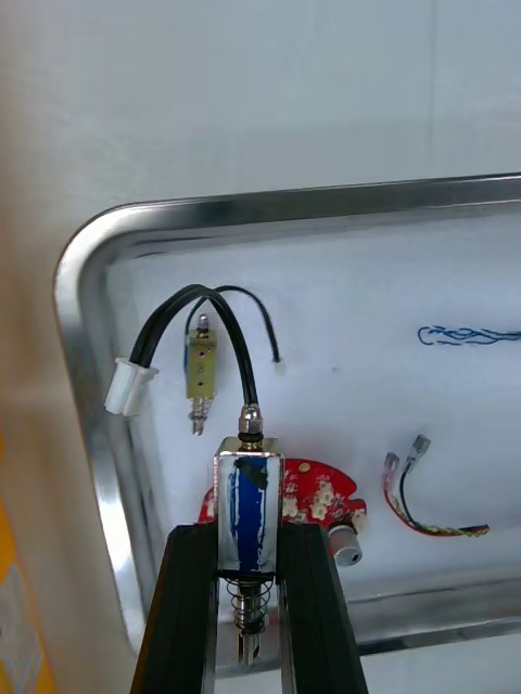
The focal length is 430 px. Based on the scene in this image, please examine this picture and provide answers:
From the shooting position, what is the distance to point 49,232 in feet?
0.64

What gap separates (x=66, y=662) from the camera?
0.26 meters

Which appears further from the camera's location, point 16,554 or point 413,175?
point 16,554

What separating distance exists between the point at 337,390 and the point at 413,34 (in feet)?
0.55

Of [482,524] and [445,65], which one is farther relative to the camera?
[482,524]

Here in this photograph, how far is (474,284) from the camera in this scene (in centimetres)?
21.7

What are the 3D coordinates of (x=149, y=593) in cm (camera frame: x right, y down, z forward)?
(-5.4, 13.7, 22.5)

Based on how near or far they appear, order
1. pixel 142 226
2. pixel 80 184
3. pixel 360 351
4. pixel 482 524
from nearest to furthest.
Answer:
pixel 142 226 < pixel 80 184 < pixel 360 351 < pixel 482 524

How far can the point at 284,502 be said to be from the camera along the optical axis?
221 millimetres

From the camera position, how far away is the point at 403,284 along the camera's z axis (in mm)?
213

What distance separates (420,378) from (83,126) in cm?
20.4

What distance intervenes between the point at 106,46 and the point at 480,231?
0.19 metres

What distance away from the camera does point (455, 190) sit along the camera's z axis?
17.7cm

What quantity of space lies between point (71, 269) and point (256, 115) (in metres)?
0.10

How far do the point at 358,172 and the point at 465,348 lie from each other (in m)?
0.11

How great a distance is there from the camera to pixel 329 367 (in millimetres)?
221

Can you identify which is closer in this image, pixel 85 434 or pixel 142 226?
pixel 142 226

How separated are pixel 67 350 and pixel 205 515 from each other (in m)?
0.11

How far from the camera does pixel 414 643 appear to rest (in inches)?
9.57

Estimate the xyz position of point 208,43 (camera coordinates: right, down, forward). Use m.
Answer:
(-0.017, -0.124, 0.179)

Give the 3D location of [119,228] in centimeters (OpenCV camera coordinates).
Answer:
(-5.1, -4.3, 16.7)

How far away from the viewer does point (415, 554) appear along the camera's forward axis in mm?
259

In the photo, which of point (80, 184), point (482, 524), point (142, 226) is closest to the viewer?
point (142, 226)
